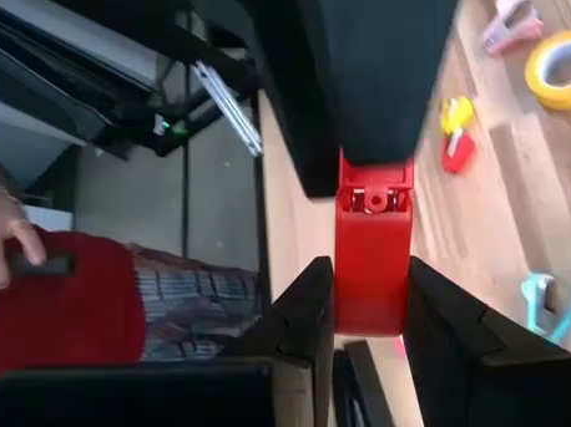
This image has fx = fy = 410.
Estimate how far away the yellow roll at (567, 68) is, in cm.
35.1
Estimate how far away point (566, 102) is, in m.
0.34
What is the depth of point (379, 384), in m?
0.41
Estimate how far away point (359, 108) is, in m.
0.07
